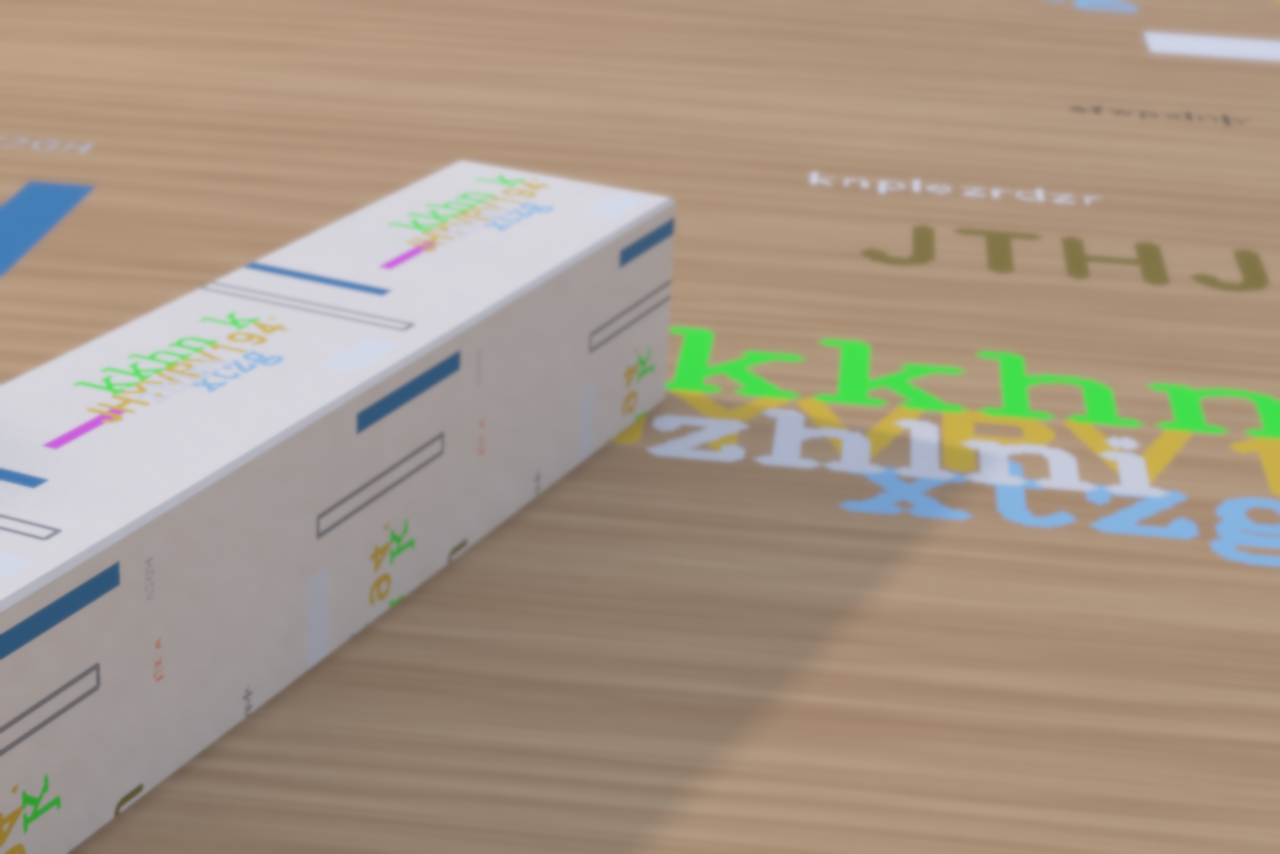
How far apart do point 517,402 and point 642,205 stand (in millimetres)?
53

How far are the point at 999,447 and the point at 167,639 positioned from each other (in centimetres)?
17.4

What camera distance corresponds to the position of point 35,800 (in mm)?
297

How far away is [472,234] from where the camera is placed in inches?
16.33

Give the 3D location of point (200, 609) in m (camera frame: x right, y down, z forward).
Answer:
(-0.055, 0.023, 0.323)

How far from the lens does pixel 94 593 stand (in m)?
0.300

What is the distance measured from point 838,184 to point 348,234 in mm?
197

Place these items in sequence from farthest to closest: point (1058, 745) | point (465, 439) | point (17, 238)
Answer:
1. point (17, 238)
2. point (465, 439)
3. point (1058, 745)

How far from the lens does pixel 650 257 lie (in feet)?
1.424

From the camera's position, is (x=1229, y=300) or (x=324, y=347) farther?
(x=1229, y=300)

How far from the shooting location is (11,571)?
0.292 m

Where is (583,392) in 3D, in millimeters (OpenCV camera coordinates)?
(-9, -6, 419)

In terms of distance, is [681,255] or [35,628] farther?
[681,255]

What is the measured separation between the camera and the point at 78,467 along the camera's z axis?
1.050 ft

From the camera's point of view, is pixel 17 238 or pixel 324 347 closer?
pixel 324 347

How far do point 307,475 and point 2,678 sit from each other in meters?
0.064

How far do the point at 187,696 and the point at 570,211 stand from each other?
5.26 inches

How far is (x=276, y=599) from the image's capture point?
0.340 meters

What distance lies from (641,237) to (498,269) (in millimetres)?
38

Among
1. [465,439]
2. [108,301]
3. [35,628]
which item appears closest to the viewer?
[35,628]

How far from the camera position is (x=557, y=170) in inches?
22.99

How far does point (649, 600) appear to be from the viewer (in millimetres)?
379

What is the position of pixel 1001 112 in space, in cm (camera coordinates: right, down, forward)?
(9.1, -7.9, 65.1)
